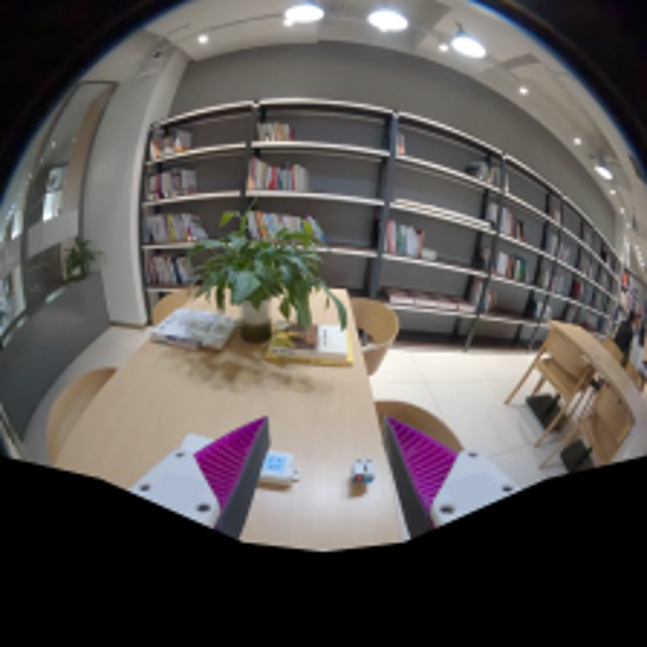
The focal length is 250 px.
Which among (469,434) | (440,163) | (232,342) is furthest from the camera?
(440,163)

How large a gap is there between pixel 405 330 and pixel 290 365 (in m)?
2.024

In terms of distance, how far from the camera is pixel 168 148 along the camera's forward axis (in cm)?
150.1

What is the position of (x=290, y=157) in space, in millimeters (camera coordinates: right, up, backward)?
(-285, 1394, -1789)

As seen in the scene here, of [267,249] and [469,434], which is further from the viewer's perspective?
[469,434]

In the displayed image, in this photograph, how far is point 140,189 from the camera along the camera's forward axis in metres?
1.541

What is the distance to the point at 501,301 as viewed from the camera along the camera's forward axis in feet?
7.608

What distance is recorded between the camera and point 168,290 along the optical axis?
1991 mm

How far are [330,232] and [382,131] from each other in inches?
42.08

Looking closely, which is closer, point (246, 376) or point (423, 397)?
point (246, 376)

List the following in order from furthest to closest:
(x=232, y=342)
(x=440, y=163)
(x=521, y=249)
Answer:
1. (x=521, y=249)
2. (x=440, y=163)
3. (x=232, y=342)

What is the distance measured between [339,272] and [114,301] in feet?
7.809

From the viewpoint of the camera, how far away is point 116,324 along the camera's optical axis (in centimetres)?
208.0

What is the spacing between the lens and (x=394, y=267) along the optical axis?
87.59 inches

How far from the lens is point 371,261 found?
2132mm

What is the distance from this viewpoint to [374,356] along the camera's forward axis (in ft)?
2.805

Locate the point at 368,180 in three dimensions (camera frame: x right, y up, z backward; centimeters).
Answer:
(37.6, 121.0, -188.9)

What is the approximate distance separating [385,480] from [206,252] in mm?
2354

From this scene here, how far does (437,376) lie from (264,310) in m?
1.640

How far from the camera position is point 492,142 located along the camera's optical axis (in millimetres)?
1562

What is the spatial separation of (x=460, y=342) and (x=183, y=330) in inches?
96.42

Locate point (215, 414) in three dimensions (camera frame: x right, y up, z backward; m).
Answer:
(-0.221, -0.187, -0.457)

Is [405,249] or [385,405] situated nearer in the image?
[385,405]
